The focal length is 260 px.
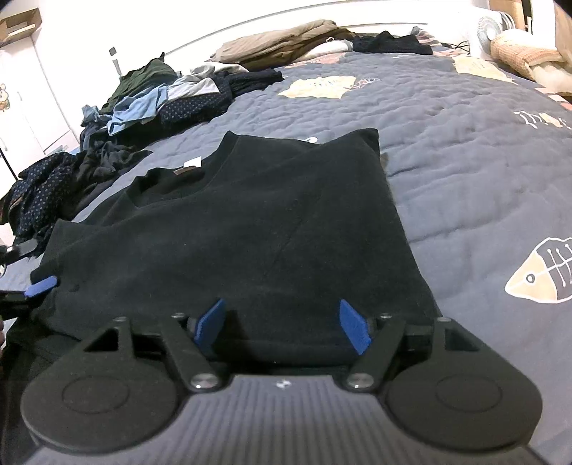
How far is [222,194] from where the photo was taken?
254 mm

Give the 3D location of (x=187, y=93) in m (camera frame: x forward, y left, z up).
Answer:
(0.621, 0.263, 0.403)

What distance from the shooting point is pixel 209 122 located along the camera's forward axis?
624 millimetres

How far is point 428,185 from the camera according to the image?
0.763 ft

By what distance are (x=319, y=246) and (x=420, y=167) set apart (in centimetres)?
16.9

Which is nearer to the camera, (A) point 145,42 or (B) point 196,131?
(B) point 196,131

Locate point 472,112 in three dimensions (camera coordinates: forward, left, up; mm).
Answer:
(314, -311, 208)

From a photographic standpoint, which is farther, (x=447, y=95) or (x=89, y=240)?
(x=447, y=95)

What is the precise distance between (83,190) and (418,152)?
0.66 m

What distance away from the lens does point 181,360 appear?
0.209ft

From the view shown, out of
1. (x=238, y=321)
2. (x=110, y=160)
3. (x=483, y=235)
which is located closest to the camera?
(x=238, y=321)

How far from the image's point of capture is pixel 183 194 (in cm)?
32.9

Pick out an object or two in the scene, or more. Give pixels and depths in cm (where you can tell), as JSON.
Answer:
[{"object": "black sweater", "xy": [250, 222], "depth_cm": 21.7}, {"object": "grey-blue quilt", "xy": [464, 161], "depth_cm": 24.0}, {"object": "white fan", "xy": [490, 25]}]

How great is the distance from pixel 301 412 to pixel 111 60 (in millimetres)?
2284

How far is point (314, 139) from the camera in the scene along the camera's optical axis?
361 millimetres

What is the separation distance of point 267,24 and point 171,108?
3.436ft

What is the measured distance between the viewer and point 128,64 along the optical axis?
1.37 m

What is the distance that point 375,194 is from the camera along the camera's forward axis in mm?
197
